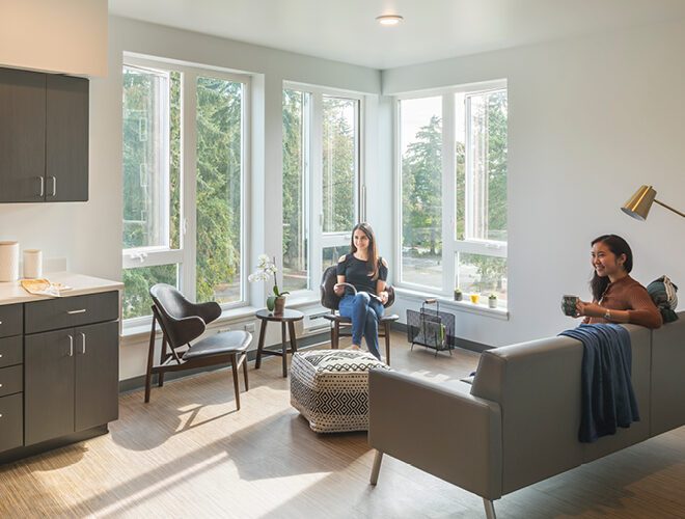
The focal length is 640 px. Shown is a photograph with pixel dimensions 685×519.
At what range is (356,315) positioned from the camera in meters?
5.05

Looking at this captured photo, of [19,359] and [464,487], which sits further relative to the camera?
[19,359]

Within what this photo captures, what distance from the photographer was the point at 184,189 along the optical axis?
16.3 feet

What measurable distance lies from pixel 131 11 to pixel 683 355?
3.90 metres

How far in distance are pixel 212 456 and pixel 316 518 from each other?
2.98 feet

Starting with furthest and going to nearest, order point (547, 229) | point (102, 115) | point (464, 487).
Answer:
point (547, 229), point (102, 115), point (464, 487)

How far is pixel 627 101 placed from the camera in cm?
456

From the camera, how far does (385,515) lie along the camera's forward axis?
9.44 ft

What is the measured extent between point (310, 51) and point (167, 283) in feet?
7.47

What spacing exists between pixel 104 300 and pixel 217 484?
1.23 m

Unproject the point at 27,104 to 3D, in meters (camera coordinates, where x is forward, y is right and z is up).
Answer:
(3.51, -1.73, 0.85)

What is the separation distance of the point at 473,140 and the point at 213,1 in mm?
2762

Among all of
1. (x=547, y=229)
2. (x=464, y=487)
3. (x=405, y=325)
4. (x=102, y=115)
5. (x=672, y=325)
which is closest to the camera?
(x=464, y=487)

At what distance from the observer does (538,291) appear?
5.21 m

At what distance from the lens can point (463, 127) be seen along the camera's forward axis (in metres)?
5.84

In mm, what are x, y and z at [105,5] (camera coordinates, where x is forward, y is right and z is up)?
(3699, -1368, 1464)

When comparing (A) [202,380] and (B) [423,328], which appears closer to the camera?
(A) [202,380]

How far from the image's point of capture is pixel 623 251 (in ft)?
11.4

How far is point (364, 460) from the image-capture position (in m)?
3.47

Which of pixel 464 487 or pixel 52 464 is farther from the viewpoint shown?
pixel 52 464

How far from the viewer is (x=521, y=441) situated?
2.65m

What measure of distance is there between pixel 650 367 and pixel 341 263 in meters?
2.71

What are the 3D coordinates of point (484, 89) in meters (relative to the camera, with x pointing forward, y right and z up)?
(5.63, 1.24, 1.49)
